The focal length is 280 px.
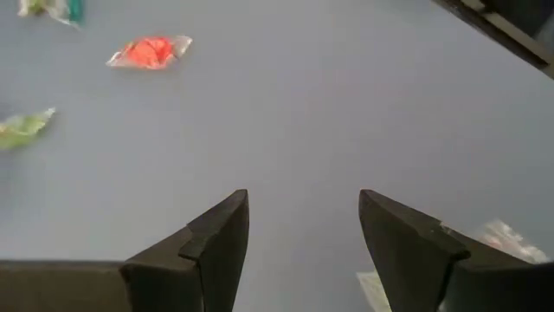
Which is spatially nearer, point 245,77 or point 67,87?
point 245,77

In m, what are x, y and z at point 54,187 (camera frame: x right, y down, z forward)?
(-0.194, 0.025, 0.240)

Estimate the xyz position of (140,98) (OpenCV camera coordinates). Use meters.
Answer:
(-0.119, -0.052, 0.240)

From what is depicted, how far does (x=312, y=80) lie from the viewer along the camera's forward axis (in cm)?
18.8

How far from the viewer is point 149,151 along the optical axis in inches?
8.52

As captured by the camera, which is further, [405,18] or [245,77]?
[245,77]

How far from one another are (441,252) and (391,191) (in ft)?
0.298

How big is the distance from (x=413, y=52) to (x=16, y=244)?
0.337 metres

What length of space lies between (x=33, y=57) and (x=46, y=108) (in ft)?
0.319

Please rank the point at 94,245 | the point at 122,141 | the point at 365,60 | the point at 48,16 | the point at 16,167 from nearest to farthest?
the point at 365,60
the point at 94,245
the point at 122,141
the point at 16,167
the point at 48,16

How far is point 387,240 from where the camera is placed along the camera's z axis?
0.276 feet

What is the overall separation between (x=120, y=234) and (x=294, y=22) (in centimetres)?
20.0

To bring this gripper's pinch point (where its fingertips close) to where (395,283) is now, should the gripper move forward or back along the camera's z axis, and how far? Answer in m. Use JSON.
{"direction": "back", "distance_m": 0.029}

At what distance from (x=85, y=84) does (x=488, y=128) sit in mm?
333

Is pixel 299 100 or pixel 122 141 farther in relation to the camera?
pixel 122 141

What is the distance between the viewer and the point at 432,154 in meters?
0.148

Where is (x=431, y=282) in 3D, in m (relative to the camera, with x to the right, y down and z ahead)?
(0.035, 0.028, 0.064)

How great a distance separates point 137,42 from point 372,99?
22.1 cm

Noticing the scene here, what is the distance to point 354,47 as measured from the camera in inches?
7.30

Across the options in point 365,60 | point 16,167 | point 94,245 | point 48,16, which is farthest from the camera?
point 48,16

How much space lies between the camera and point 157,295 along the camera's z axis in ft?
0.140

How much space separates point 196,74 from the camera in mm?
226

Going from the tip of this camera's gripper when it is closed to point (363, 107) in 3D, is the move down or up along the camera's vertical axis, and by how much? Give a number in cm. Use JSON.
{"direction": "up", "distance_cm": 5.0}

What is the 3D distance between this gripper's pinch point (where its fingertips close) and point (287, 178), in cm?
6.2

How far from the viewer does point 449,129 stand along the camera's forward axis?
0.488 ft

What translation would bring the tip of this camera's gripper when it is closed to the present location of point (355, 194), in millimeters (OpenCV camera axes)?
(32, 0, 45)

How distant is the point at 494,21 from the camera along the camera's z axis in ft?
0.526
